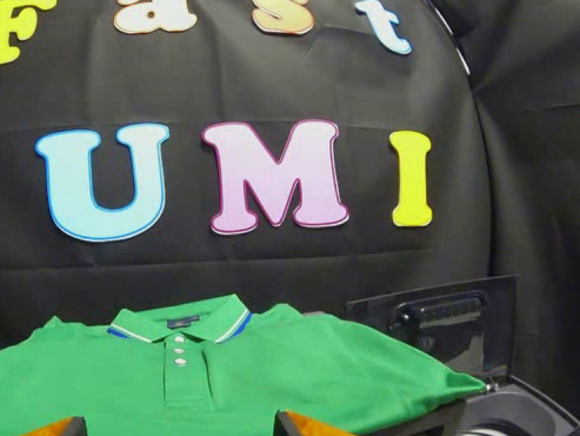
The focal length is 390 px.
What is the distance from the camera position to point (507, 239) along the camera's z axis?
3.691 feet

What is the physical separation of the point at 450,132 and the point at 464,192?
0.720 feet

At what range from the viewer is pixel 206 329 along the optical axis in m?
0.38

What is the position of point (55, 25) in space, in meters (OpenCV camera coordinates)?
(-0.597, -0.664, 0.821)

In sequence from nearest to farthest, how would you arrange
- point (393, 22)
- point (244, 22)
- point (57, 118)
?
point (57, 118) < point (244, 22) < point (393, 22)

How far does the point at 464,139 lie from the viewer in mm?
1169

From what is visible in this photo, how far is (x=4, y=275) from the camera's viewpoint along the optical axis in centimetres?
73.4

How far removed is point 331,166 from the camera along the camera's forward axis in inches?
40.54

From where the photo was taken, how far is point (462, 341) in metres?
0.60

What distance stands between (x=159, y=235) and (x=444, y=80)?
1090 millimetres

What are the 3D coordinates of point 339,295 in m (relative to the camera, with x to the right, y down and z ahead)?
(0.138, 0.229, 1.009)

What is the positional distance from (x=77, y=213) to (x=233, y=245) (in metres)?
0.39

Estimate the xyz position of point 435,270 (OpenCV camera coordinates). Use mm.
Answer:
(452, 164, 1109)

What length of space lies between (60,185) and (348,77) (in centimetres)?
87.1

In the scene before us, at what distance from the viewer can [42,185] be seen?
78.6cm

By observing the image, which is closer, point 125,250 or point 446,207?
point 125,250

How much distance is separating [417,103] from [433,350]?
880mm

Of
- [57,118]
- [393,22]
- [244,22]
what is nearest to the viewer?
[57,118]

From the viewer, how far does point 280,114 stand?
39.45 inches

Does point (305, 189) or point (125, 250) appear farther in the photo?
point (305, 189)

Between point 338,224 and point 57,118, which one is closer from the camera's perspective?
point 57,118

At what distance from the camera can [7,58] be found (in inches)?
30.09

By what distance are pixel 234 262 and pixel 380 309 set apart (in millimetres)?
470
